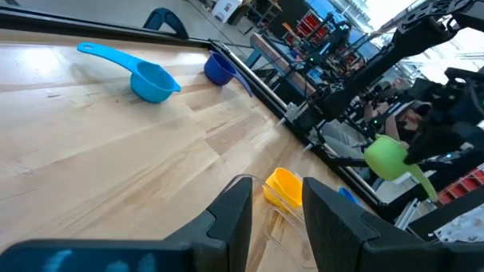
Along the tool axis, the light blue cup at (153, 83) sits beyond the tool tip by 28 centimeters.
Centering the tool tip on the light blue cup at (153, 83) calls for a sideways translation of 16 centimeters left.
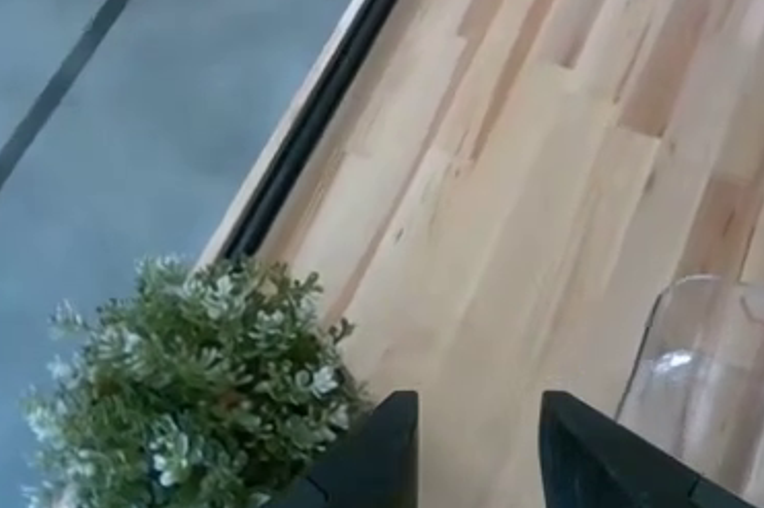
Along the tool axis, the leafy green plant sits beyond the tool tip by 17 centimeters.
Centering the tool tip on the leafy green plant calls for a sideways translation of 11 centimeters left.
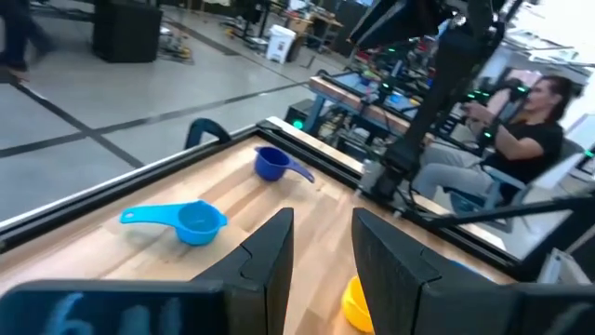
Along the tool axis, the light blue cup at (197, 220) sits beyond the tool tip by 30 centimeters.
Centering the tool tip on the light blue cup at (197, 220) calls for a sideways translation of 16 centimeters left.
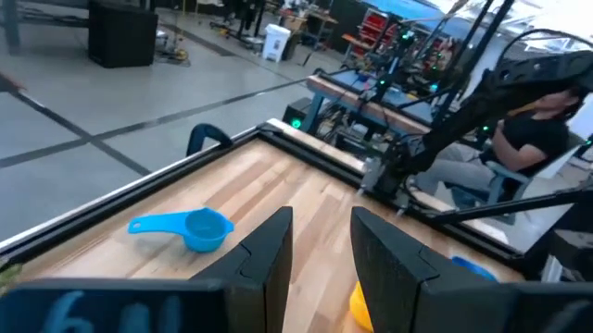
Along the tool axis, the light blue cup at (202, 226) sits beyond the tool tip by 30 centimeters.
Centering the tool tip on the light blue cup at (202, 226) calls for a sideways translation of 16 centimeters left.
